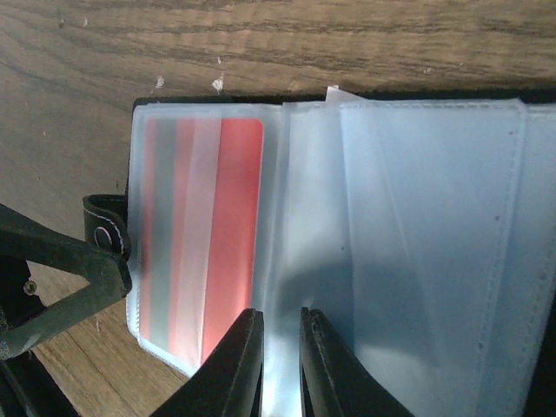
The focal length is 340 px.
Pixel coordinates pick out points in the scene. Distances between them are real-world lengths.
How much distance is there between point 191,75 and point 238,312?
0.087m

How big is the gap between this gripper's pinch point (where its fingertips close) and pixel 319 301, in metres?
0.015

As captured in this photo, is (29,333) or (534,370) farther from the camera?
(29,333)

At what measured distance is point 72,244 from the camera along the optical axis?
0.120m

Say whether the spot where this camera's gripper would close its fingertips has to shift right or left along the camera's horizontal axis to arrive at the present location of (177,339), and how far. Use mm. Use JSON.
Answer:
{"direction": "left", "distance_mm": 37}

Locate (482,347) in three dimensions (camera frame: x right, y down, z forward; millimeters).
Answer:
(43, 29, 69)

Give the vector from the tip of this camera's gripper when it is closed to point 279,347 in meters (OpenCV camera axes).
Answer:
(-0.001, 0.006, 0.003)

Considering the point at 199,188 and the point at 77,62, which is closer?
the point at 199,188

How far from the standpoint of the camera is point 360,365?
0.064m

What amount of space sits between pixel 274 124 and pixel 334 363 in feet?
0.204

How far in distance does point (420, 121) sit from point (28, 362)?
0.309 m

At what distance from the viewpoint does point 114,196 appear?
14.7 cm

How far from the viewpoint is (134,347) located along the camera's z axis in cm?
16.1

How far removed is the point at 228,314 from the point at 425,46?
0.091 meters

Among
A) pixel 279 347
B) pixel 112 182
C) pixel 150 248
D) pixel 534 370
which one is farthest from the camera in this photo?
pixel 112 182

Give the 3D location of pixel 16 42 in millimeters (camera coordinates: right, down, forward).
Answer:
(-165, -106, 213)

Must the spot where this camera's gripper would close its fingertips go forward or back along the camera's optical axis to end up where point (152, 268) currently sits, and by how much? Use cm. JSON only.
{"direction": "forward", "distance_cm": 3.2}

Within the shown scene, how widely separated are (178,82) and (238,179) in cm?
5.6

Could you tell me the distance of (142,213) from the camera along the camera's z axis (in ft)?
0.424

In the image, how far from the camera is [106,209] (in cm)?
13.2

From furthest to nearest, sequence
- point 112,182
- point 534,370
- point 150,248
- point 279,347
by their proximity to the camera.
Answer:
point 112,182 > point 150,248 > point 279,347 > point 534,370

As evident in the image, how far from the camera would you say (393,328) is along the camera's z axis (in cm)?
7.9

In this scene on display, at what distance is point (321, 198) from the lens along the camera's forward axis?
0.288ft

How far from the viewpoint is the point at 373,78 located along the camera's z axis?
0.287 ft

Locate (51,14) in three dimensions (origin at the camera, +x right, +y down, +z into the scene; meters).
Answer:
(-0.123, -0.107, 0.184)

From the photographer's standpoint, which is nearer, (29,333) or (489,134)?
(489,134)
